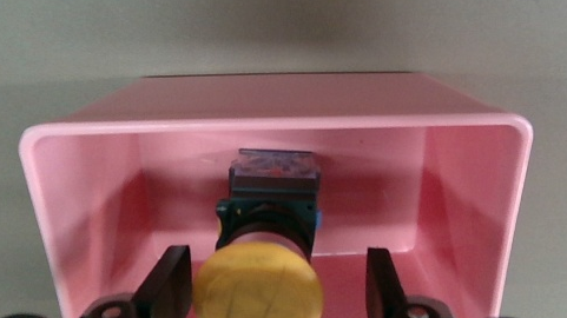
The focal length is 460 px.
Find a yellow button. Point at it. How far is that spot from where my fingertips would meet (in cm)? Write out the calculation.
Where the fingertips would meet: at (281, 270), depth ≈ 16.4 cm
Yellow button: at (257, 291), depth ≈ 12.9 cm
Ahead = object depth - fingertip depth = 12.9 - 16.4 = -3.5 cm
Right of the fingertips ≈ -0.5 cm
Down from the fingertips ≈ -0.7 cm
Distance = √(ahead² + right² + down²) = √((-3.5)² + (-0.5)² + (-0.7)²) = 3.6 cm
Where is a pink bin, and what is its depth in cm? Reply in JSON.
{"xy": [422, 164], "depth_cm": 21.2}
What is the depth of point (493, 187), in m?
0.151
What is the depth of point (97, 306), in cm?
11.5
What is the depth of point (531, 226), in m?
0.231
